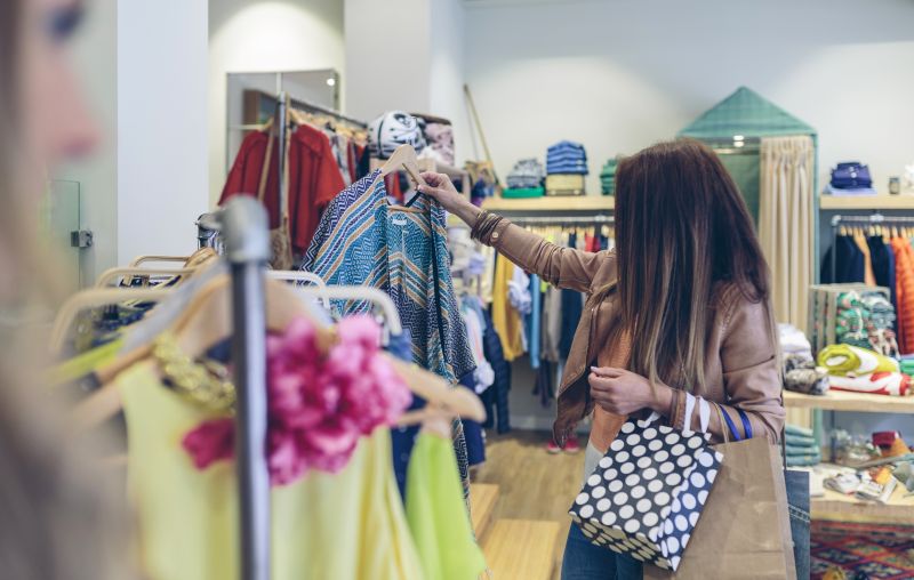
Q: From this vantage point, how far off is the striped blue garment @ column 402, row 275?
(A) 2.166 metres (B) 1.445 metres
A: A
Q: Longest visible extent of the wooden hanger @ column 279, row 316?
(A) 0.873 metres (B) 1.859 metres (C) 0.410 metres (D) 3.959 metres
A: C
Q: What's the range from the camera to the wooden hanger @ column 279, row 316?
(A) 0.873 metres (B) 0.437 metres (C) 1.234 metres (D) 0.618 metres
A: C
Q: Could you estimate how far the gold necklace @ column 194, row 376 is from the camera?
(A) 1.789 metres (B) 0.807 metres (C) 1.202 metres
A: C
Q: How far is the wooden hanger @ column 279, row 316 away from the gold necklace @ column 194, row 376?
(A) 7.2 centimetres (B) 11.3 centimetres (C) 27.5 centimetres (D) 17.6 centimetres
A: B
